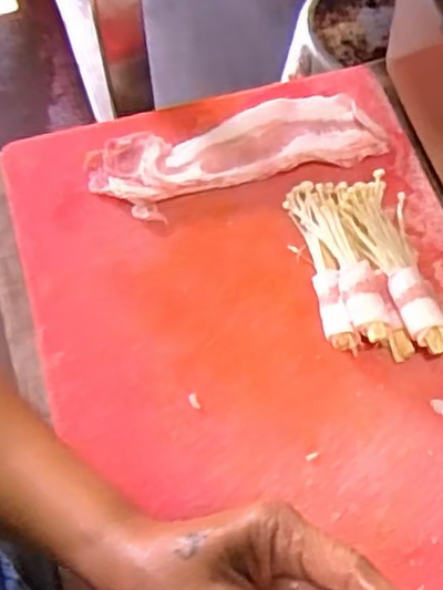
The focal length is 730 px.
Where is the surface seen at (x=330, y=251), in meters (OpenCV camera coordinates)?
(0.069, -0.027, 0.455)

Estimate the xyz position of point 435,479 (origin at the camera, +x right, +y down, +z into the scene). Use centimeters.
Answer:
(12.2, 10.5, 40.1)

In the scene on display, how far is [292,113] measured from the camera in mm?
517

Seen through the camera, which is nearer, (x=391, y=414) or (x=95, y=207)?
(x=391, y=414)

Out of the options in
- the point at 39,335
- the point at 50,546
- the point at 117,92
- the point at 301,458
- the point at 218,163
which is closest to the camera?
the point at 50,546

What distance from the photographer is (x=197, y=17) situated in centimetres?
102.4

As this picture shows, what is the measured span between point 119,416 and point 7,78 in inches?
52.75

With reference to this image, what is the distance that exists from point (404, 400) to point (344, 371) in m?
0.039

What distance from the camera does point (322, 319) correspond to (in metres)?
0.434

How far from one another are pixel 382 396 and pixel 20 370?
0.222 meters

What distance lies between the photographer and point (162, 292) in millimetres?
461

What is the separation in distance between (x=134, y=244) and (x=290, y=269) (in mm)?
103

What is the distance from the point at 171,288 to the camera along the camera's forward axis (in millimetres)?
463

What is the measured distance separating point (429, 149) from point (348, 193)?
0.289ft

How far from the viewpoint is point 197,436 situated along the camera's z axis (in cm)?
41.9

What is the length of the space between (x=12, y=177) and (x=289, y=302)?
209 mm

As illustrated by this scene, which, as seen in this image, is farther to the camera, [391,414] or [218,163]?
[218,163]

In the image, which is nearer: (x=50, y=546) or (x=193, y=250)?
(x=50, y=546)

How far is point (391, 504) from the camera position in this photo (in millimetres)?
397

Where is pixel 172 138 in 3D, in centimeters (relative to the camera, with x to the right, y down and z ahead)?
(-3.3, -10.8, 51.3)

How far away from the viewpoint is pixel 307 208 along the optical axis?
0.478 m

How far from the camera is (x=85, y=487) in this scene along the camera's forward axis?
33.4cm

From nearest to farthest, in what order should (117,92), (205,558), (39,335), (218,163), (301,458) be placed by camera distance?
(205,558)
(301,458)
(39,335)
(218,163)
(117,92)
